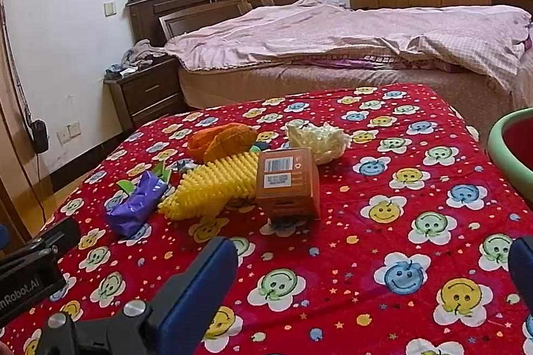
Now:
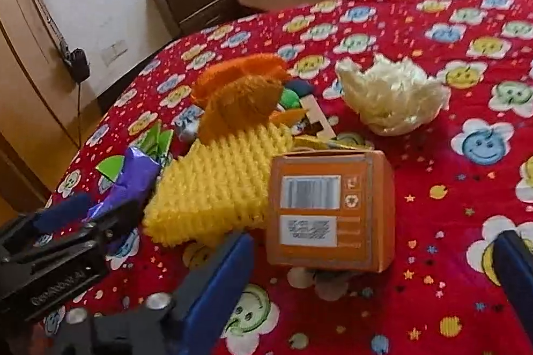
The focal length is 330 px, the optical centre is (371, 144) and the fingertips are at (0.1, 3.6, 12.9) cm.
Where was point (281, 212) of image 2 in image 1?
[264, 174]
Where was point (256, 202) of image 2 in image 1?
[248, 179]
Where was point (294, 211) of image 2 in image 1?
[270, 172]
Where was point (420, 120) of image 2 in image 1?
[333, 153]
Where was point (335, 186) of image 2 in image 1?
[290, 161]
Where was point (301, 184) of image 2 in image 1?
[274, 161]
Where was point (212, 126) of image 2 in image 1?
[215, 152]
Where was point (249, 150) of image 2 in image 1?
[240, 162]
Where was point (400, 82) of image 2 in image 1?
[322, 133]
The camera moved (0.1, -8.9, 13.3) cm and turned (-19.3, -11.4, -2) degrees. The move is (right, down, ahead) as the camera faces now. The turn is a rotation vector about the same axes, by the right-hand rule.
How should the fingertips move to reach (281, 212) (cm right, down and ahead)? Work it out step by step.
In image 1: (264, 174)
Lens distortion: small
With the camera's turn undone = (264, 174) rotated by (19.3, 11.4, 2) degrees = (333, 59)
Parallax in y = 59 - 212 = -153 px
Pixels from centre = 59 - 144 = -85 px
Depth = (focal length * move down - pixels from centre * move ahead) / parallax = (330 * (-8.9) - (-85) * 13.3) / (-153) = (-2937 - (-1130.5)) / (-153) = -1806.5 / (-153) = 11.8 cm
Right of the camera = (x - centre x) * depth / focal length = (281 - 371) * 11.8 / 330 = -3.2 cm
Down from the camera = (y - centre y) * depth / focal length = (212 - 144) * 11.8 / 330 = 2.4 cm
Offset = (right, down, depth) - fingertips = (-3.2, 2.4, 11.8) - (0.1, 3.6, 12.9) = (-3.3, -1.2, -1.1) cm
Between the fingers? maybe
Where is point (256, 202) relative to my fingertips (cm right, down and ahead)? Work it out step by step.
In image 1: (248, 179)
Lens distortion: small
With the camera's turn undone = (248, 179) rotated by (19.3, 11.4, 2) degrees = (318, 64)
Parallax in y = 64 - 202 = -138 px
Pixels from centre = 64 - 144 = -80 px
Depth = (focal length * move down - pixels from centre * move ahead) / parallax = (330 * (-8.9) - (-80) * 13.3) / (-138) = (-2937 - (-1064)) / (-138) = -1873 / (-138) = 13.6 cm
Right of the camera ~ -5.0 cm
Down from the camera ~ 2.5 cm
Offset = (right, down, depth) - fingertips = (-5.0, 2.5, 13.6) - (0.1, 3.6, 12.9) = (-5.1, -1.1, 0.7) cm
Between the fingers? no
